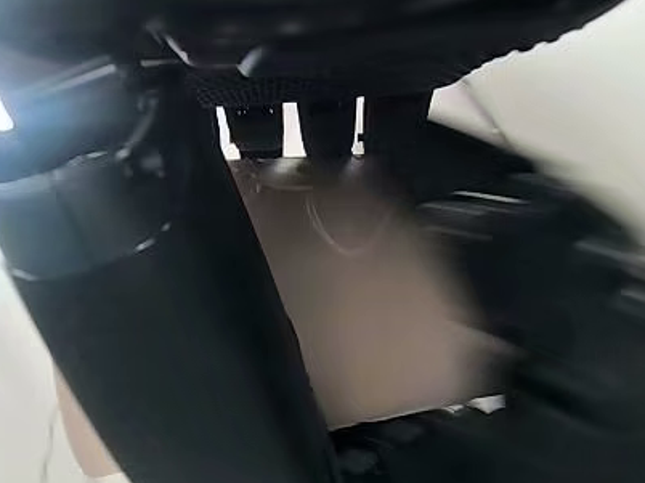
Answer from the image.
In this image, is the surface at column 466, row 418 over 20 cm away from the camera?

No

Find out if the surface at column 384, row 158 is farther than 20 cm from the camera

No

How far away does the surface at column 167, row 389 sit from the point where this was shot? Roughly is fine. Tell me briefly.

Approximately 6 cm.

